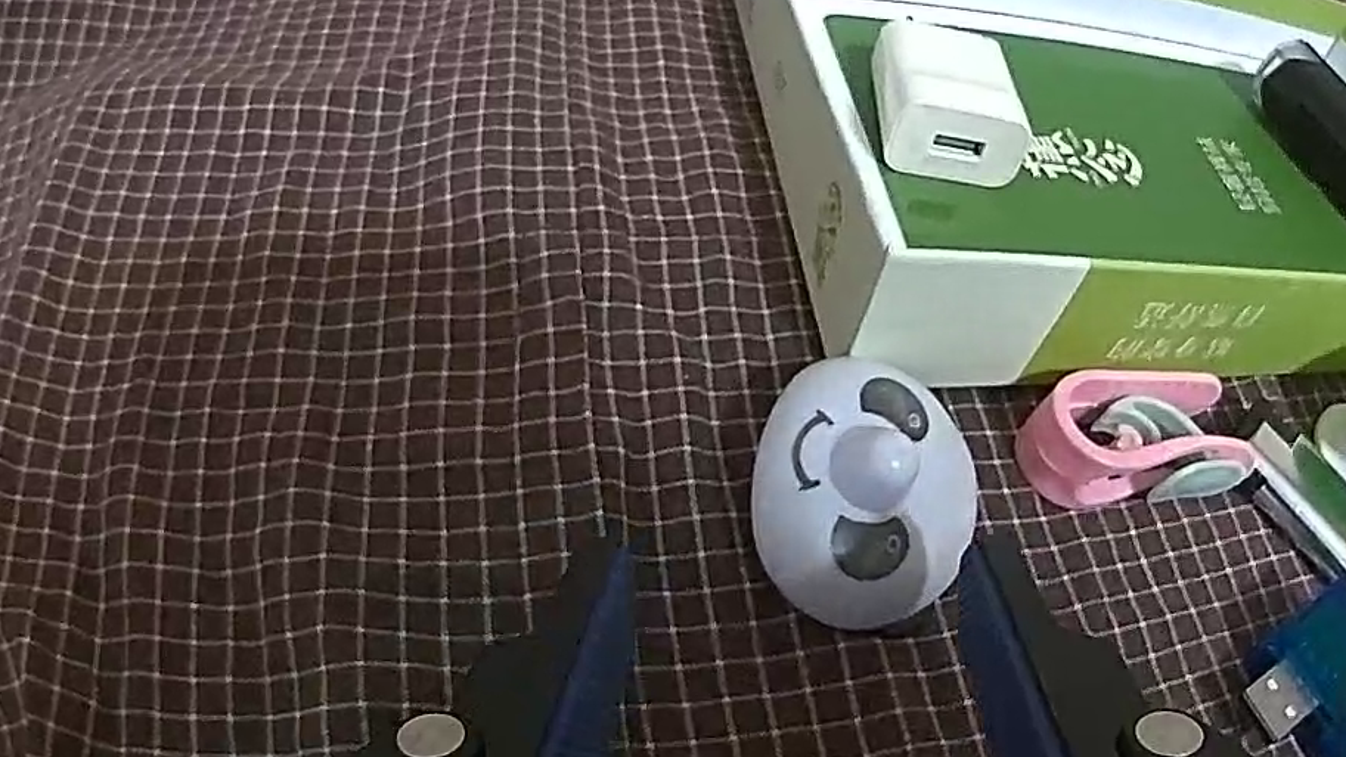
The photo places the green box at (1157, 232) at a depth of 21.7 centimeters.
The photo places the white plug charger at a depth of 20.1 centimeters.
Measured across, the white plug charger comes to 3.6 centimeters.
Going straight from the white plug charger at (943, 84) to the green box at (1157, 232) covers 6.8 centimeters.
